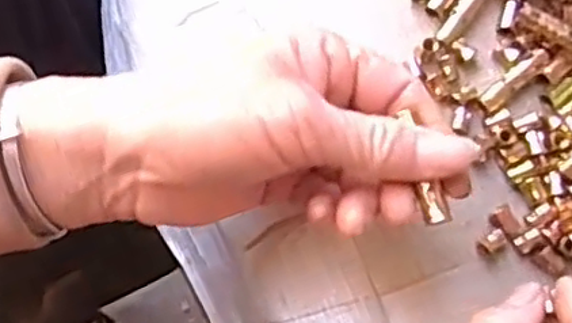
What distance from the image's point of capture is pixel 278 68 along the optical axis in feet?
0.89

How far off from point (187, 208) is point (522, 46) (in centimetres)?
16.9

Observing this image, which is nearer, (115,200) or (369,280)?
(115,200)

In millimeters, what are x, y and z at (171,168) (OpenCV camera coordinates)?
(-39, 3, 266)

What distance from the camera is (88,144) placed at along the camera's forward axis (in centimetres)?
26.2

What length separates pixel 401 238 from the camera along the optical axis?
1.110 ft

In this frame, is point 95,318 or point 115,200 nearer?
point 115,200

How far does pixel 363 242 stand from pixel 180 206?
0.291ft

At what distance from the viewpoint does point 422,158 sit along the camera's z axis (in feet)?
0.88

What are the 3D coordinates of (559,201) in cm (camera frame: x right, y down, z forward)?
(11.3, 1.6, 33.5)

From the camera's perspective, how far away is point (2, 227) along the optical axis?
280 millimetres

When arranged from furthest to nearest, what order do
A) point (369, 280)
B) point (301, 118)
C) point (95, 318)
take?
1. point (95, 318)
2. point (369, 280)
3. point (301, 118)

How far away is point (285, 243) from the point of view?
33.6 centimetres

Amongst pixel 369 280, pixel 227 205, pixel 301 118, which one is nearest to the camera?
pixel 301 118

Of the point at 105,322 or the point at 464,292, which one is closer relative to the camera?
the point at 464,292

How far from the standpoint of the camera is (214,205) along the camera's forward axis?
0.29 metres

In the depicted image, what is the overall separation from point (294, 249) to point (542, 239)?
10.2cm

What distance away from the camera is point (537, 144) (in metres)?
0.34

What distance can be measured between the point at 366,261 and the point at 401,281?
17mm

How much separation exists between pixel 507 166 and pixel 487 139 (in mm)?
14

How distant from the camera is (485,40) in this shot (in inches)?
13.97

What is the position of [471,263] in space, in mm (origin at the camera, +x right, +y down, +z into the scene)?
(77, 43, 336)
